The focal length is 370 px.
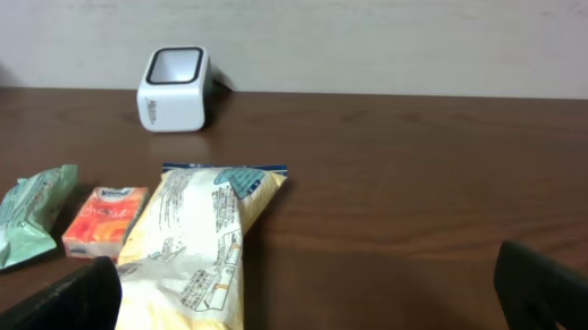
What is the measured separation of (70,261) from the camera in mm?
322

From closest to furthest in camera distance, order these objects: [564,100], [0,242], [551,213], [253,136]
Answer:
[0,242]
[551,213]
[253,136]
[564,100]

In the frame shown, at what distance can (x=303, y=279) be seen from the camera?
0.299 m

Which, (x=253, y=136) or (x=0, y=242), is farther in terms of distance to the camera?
(x=253, y=136)

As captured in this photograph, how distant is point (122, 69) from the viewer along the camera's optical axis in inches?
24.81

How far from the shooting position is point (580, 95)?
1.848 feet

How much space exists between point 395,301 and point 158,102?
374mm

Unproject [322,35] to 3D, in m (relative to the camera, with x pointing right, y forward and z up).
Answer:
(0.045, 0.558, 0.199)

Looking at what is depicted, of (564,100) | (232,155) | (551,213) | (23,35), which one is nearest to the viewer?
(551,213)

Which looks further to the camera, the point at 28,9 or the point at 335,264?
the point at 28,9

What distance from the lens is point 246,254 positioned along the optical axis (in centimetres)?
32.4

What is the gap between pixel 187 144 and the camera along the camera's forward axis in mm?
482

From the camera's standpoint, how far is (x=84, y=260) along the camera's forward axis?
12.69 inches

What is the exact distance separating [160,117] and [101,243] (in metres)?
0.230

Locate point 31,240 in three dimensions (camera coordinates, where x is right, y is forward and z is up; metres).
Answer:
(-0.216, 0.306, -0.062)

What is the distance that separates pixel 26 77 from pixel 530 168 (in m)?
0.809

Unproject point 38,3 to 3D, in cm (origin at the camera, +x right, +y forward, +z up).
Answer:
(-41.2, 58.2, 25.9)

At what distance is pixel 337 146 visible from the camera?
1.525 feet

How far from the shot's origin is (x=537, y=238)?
325 mm

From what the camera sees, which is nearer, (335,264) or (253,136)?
(335,264)

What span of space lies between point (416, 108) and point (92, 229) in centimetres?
45.1

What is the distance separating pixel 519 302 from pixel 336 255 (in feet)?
0.794
